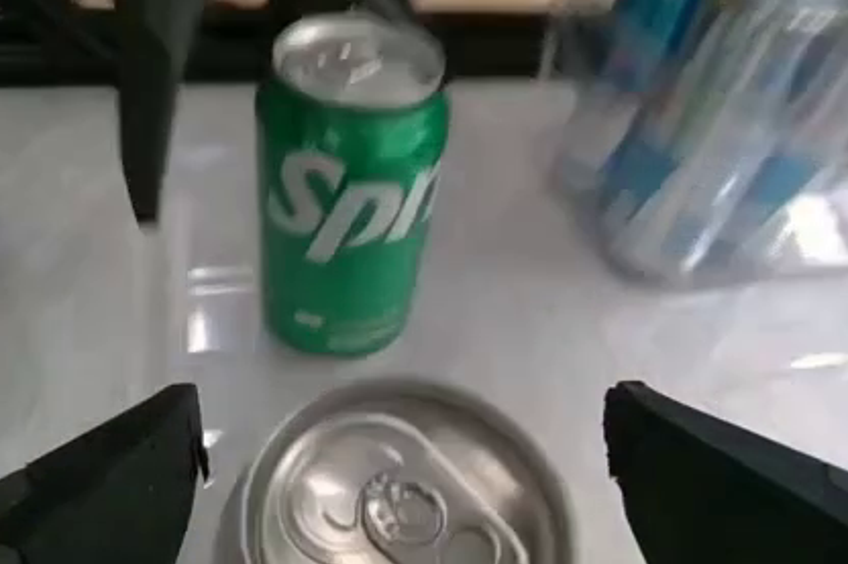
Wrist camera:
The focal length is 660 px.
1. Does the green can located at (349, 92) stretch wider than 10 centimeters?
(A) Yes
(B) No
B
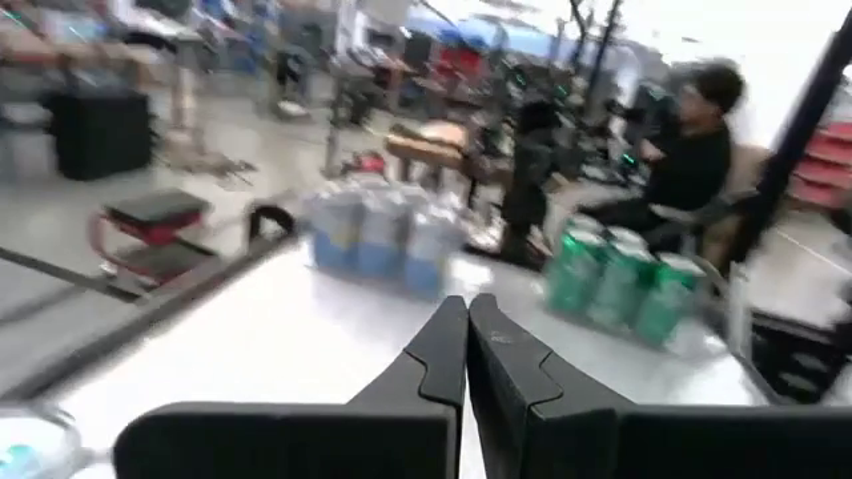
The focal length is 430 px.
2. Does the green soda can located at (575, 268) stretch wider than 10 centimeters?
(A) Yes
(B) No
B
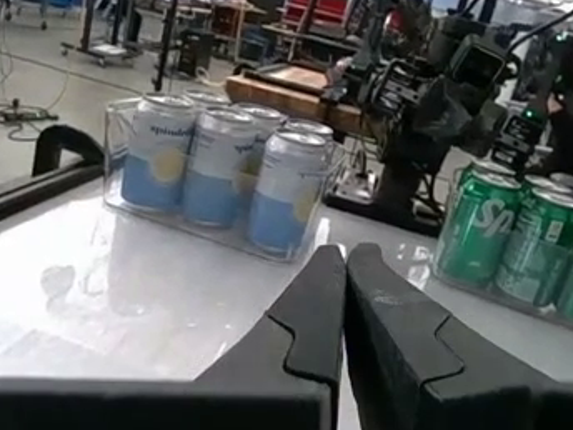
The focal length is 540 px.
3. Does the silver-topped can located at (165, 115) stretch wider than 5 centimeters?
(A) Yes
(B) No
A
